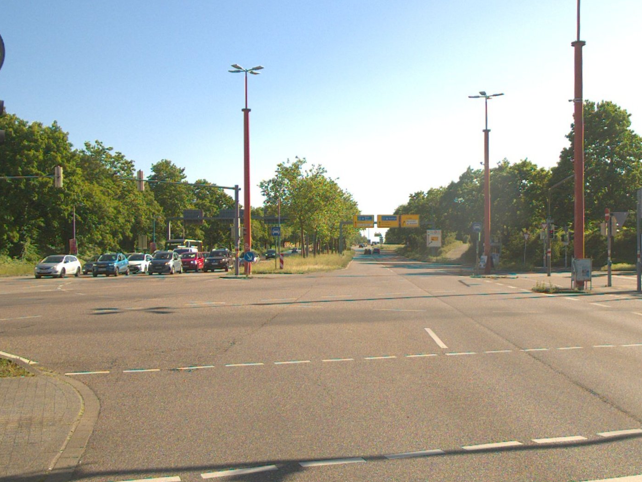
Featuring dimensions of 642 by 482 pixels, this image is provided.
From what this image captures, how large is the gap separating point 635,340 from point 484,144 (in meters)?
42.7

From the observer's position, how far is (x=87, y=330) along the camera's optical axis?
1465cm

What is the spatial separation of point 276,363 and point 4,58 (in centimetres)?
549

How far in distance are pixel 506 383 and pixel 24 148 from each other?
63.6 metres

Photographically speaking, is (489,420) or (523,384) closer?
(489,420)

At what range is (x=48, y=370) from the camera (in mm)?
10148

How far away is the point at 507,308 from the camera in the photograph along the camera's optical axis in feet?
66.2

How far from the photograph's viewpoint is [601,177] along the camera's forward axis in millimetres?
61298

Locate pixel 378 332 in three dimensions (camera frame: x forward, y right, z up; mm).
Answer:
(14455, 1128, -1697)

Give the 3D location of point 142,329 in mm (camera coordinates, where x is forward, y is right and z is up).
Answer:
(15005, -3549, -1674)

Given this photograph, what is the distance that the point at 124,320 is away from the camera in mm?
17011

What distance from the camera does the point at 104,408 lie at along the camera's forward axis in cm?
768

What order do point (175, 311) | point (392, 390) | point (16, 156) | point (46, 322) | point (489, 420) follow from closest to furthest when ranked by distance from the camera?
point (489, 420) → point (392, 390) → point (46, 322) → point (175, 311) → point (16, 156)

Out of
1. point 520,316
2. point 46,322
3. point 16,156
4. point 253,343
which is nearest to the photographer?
point 253,343

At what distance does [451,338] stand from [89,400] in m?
7.24

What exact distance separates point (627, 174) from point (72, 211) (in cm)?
5201

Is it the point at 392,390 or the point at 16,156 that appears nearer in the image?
the point at 392,390

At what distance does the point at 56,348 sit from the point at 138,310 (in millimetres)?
7543

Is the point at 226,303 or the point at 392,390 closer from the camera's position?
the point at 392,390

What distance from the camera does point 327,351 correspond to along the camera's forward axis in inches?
466

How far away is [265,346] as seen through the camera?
12.3 m

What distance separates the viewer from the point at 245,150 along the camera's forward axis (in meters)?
48.2

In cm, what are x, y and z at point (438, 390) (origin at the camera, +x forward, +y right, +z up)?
(851, 135, -164)
